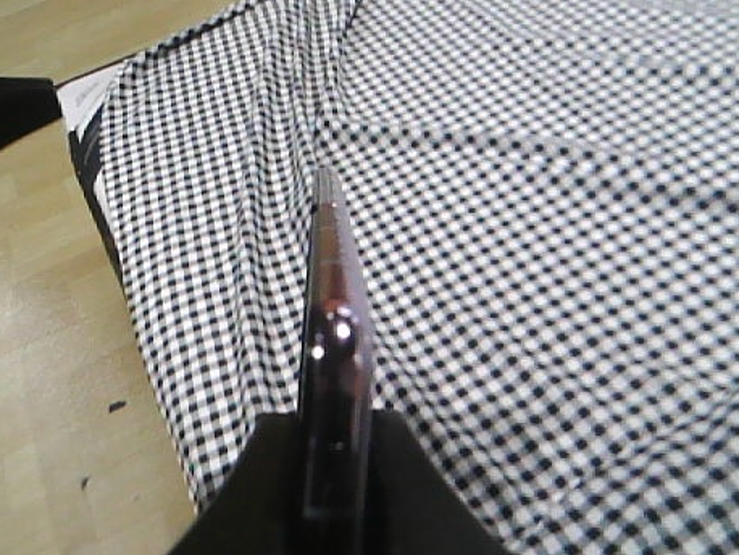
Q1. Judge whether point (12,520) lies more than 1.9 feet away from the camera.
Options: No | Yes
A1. Yes

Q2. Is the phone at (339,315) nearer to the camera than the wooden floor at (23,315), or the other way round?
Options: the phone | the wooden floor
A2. the phone

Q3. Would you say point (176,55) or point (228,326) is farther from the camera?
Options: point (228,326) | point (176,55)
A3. point (176,55)

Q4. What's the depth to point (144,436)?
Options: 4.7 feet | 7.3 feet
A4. 4.7 feet

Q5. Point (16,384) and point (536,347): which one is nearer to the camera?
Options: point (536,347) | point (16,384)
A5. point (536,347)

